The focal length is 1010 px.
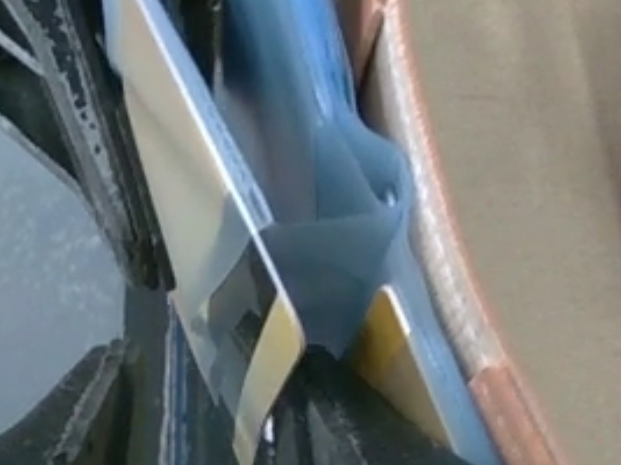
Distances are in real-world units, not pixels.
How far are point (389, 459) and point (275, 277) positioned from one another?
0.080 feet

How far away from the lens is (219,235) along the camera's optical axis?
0.123 meters

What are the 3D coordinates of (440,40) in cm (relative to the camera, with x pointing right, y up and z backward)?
(3.8, 5.6, -29.6)

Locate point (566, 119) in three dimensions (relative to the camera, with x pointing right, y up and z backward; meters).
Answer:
(0.061, 0.028, -0.249)

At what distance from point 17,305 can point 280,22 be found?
1.599 feet

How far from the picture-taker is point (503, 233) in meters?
0.263

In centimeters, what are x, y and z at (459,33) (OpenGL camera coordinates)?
(4.2, 5.7, -29.0)

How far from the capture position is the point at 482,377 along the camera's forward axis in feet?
0.340

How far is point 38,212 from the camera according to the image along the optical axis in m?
0.570

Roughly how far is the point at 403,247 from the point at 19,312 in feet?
1.611

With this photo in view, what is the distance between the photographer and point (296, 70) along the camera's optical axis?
0.391ft

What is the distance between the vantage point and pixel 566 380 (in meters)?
0.238

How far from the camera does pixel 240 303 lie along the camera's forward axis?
0.125m

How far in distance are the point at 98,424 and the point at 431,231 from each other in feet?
0.131

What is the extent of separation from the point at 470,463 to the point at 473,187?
178 millimetres

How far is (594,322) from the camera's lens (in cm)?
23.5

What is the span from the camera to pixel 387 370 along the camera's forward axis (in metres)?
0.114

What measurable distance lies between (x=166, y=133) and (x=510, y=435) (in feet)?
0.194
